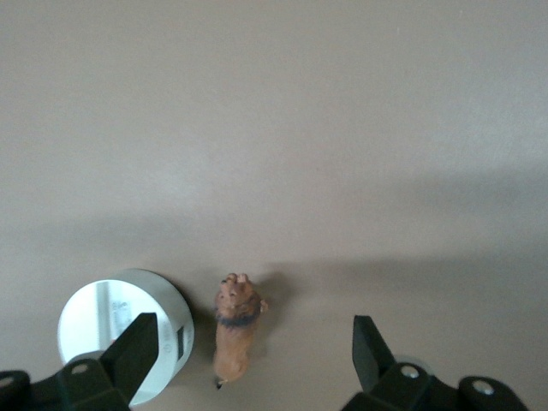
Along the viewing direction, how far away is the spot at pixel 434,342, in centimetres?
~28.0 centimetres
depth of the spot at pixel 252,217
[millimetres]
~302 millimetres
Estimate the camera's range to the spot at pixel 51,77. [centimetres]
~32.8 centimetres
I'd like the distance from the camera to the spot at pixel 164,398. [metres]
~0.332 metres
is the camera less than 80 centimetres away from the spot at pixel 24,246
yes
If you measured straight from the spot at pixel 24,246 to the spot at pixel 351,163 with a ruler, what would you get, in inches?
~13.6 inches
